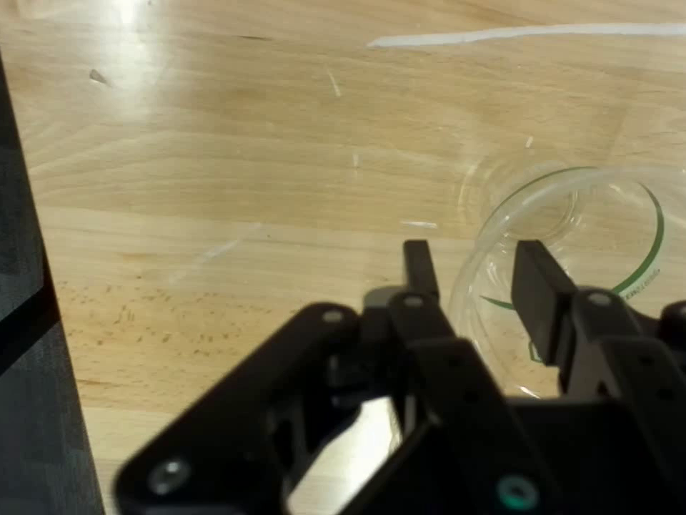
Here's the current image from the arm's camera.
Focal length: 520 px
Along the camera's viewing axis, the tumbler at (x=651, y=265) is 252 mm out.
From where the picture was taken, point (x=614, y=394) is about 87 mm away.
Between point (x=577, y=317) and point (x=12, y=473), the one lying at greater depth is point (x=12, y=473).
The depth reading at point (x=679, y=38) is 207 mm.
